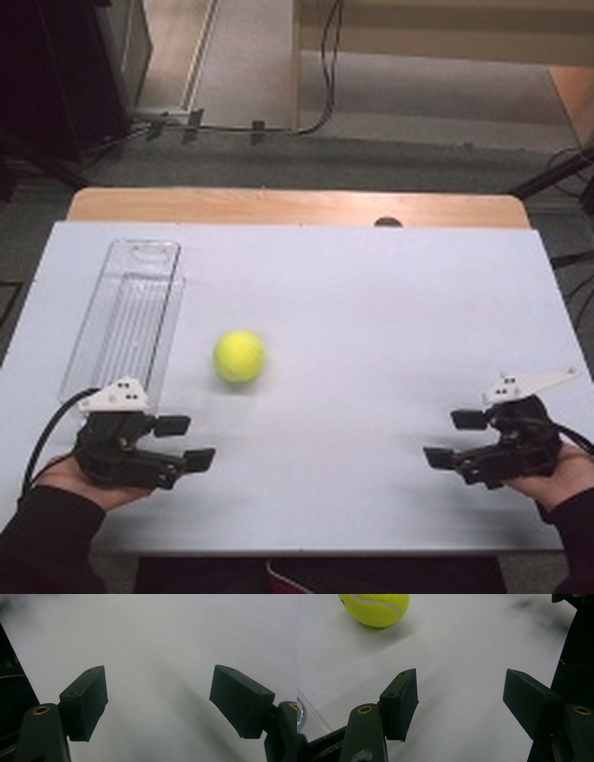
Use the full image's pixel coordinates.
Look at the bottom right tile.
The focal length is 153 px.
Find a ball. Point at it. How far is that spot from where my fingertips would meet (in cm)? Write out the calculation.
Where the fingertips would meet: pixel (459, 680), depth ≈ 11.2 cm
Ball: pixel (376, 607), depth ≈ 13.5 cm
Ahead = object depth − fingertip depth = 13.5 − 11.2 = 2.3 cm
Right of the fingertips ≈ -7.2 cm
Down from the fingertips ≈ -6.5 cm
Distance = √(ahead² + right² + down²) = √(2.3² + (-7.2)² + (-6.5)²) = 10.0 cm
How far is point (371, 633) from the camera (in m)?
0.169
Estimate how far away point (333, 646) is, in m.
0.147
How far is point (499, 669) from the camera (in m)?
0.210
